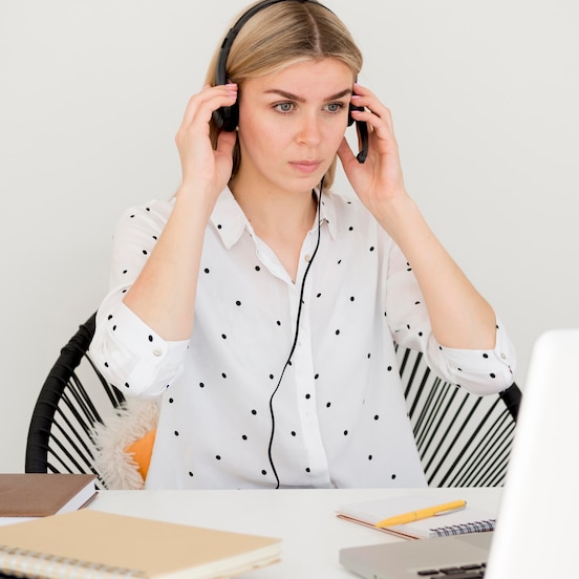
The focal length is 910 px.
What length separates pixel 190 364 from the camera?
5.53 ft

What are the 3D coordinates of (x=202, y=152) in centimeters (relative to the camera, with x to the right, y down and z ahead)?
(-15, -24, 156)

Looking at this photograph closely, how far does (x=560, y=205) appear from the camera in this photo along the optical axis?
2276 millimetres

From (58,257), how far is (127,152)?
30 cm

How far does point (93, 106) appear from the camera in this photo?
2.14m

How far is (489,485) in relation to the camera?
1.86m

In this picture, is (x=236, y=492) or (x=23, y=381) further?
(x=23, y=381)

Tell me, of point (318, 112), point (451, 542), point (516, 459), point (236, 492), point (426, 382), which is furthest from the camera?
point (426, 382)

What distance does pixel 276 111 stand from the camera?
160 cm

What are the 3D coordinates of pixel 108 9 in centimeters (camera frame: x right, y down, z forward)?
(-42, -65, 212)

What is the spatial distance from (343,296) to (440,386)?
1.87ft

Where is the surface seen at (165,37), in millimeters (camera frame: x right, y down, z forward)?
(-293, -595, 2143)

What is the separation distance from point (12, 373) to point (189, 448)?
700mm

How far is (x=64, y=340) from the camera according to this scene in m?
2.18

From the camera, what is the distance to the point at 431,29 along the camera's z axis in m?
2.21

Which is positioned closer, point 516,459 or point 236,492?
point 516,459

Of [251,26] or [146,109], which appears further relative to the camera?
[146,109]

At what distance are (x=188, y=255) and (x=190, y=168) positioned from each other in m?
0.17

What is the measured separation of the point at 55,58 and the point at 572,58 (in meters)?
1.26

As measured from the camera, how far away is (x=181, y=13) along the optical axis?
215cm

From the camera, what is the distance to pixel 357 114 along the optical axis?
1.68 m

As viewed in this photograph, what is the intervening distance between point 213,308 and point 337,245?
0.29 metres

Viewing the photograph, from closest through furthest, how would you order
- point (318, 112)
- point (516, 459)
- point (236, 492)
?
point (516, 459)
point (236, 492)
point (318, 112)
